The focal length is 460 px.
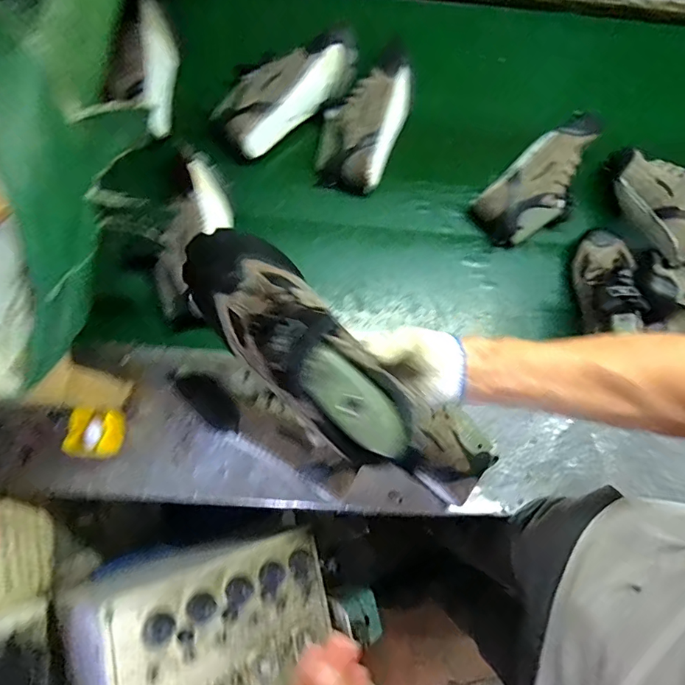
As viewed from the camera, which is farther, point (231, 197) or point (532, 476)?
point (231, 197)

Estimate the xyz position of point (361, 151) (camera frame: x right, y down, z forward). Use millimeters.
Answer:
(32, -325, 789)

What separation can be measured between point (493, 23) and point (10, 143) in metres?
0.91

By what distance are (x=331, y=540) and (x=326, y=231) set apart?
34.86 inches

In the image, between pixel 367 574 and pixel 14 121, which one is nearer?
pixel 14 121

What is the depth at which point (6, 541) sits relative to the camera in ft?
2.29

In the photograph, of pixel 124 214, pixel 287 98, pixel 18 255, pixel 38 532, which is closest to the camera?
pixel 18 255

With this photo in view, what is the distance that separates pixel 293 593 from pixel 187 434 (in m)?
0.30

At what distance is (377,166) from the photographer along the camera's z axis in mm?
818

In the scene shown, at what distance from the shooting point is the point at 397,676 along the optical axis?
4.184 feet

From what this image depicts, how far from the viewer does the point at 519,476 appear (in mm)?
738

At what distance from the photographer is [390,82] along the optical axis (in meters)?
0.81

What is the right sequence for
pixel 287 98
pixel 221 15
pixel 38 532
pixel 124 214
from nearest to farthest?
pixel 124 214 < pixel 38 532 < pixel 287 98 < pixel 221 15

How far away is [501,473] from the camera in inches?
29.11

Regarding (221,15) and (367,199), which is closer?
(367,199)

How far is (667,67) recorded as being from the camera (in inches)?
39.97

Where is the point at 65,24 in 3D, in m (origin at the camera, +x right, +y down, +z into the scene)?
(-0.280, -0.322, 0.470)

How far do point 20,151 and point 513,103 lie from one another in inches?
36.90

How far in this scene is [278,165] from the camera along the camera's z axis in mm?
879

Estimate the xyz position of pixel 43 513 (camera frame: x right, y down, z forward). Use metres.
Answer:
(-0.479, 0.274, 0.744)

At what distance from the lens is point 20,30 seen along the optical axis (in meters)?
0.44

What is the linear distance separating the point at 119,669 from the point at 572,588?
1.723 feet

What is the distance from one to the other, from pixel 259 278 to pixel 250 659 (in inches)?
21.88
